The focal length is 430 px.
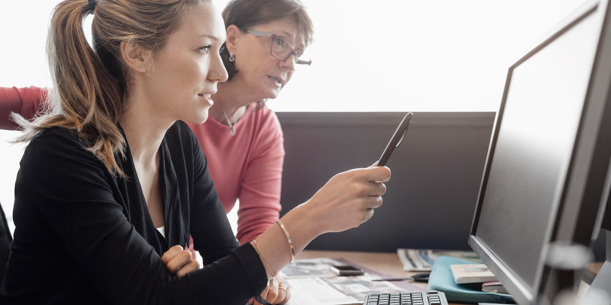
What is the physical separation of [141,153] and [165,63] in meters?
0.21

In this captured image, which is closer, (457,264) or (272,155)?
(457,264)

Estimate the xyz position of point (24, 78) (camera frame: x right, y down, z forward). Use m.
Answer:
(-1.35, -0.36, 2.07)

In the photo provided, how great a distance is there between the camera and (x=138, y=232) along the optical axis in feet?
2.71

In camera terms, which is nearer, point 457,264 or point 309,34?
point 457,264

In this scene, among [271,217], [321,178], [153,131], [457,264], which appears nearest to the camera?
[153,131]

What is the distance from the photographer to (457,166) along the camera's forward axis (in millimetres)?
1515

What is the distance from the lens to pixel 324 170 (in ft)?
5.26

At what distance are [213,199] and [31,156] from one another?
1.41 ft

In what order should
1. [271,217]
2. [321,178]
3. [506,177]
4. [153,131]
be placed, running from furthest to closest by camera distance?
[321,178]
[271,217]
[153,131]
[506,177]

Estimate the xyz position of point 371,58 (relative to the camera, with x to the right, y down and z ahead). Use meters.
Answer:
(0.26, -0.37, 1.68)

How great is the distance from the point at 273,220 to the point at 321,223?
64 cm

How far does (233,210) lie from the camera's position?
187 centimetres

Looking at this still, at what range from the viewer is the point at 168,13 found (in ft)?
2.81

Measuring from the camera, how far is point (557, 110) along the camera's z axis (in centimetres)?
55

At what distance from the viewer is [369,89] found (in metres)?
1.67

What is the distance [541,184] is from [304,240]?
380mm

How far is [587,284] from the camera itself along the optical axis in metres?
0.93

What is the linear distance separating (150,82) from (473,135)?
3.60 ft

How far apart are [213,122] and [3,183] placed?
131cm

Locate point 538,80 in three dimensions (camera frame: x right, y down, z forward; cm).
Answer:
(37, -11, 68)

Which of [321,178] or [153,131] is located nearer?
[153,131]

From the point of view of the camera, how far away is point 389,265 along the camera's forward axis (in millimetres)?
1331
